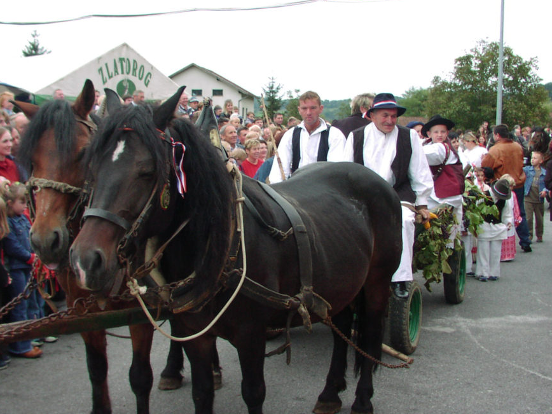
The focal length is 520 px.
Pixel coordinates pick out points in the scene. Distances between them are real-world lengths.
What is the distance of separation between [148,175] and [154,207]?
139 millimetres

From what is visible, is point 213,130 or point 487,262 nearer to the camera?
point 213,130

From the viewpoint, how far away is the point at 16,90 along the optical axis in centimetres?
825

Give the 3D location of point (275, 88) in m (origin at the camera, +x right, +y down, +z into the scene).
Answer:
(-0.08, -9.56, 41.89)

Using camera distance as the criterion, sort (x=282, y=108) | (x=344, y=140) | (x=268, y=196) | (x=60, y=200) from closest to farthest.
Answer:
(x=60, y=200)
(x=268, y=196)
(x=344, y=140)
(x=282, y=108)

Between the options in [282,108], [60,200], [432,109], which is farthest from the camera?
[282,108]

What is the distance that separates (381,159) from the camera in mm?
4746

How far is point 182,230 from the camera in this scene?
2461 millimetres

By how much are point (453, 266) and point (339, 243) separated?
3340mm

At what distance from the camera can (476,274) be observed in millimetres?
8008

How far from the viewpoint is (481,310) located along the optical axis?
6275 mm

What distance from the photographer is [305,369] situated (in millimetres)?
4543

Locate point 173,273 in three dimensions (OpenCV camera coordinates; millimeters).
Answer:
(-499, 323, 2544)

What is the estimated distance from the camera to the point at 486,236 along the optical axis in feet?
25.2

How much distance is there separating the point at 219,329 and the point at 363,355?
4.67 feet

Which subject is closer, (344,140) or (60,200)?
(60,200)

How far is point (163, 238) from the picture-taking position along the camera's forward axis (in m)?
2.44

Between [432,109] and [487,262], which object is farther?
[432,109]

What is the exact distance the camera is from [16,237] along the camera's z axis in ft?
15.1

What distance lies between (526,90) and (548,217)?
1986 cm

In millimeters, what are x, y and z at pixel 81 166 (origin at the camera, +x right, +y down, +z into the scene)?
(-887, -183, 2360)

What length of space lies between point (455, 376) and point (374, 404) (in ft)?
2.83

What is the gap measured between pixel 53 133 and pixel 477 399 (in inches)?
136
